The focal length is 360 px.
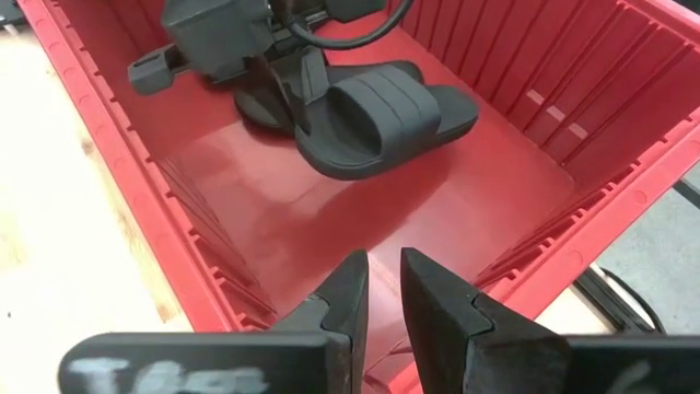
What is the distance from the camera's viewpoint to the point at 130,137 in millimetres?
240

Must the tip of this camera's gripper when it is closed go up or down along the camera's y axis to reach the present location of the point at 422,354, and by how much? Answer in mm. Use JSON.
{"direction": "down", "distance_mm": 18}

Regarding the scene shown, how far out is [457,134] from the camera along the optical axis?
1.157 feet

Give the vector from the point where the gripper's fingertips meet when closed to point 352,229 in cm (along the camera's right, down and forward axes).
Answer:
(-0.9, 1.6, 31.0)

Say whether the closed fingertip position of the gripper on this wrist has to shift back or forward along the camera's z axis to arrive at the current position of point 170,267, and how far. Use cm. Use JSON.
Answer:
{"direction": "forward", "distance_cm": 8.8}

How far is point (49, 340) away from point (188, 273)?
28.0 centimetres

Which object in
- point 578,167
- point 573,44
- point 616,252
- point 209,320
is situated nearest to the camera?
point 209,320

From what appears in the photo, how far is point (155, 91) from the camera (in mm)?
249

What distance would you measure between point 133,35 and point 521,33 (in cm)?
49.7

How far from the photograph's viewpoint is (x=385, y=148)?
0.971 feet

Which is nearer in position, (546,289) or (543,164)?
(546,289)

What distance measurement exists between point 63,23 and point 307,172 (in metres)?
0.266

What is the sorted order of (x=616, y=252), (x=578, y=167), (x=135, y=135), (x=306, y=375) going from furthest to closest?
1. (x=616, y=252)
2. (x=578, y=167)
3. (x=135, y=135)
4. (x=306, y=375)

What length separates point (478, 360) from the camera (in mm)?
56

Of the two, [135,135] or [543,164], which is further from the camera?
[543,164]

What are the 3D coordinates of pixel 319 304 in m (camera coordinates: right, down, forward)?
(-0.006, 0.020, 0.069)

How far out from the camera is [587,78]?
1.217ft

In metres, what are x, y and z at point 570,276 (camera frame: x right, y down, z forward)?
(0.124, 0.043, 0.199)

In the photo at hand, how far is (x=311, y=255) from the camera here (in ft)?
1.322

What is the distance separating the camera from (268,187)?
43.9 centimetres

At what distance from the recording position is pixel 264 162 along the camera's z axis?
455mm

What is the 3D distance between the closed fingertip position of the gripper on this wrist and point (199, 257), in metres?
0.140

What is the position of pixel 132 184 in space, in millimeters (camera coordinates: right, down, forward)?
(-135, -9, 219)

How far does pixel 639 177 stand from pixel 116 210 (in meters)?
0.504

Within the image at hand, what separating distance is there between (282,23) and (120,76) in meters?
0.215

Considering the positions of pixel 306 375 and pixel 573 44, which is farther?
pixel 573 44

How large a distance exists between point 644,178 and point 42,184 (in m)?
0.601
